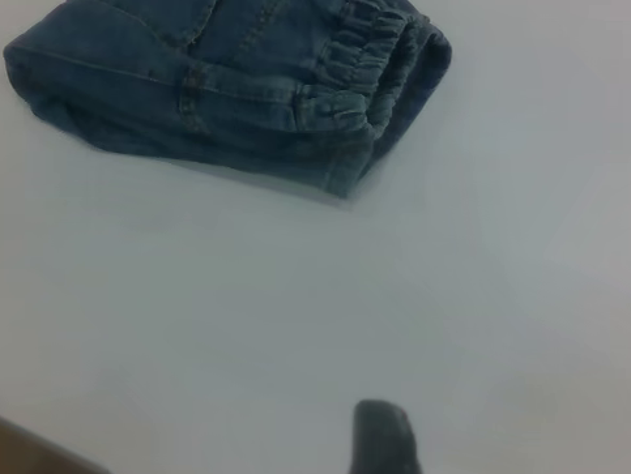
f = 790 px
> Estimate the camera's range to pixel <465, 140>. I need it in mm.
569 mm
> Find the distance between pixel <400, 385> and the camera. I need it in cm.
46.5 cm
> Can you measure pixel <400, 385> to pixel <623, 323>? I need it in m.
0.142 m
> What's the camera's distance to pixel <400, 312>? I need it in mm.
492 mm
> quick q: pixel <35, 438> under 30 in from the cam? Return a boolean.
True
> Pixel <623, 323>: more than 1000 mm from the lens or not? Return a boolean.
False
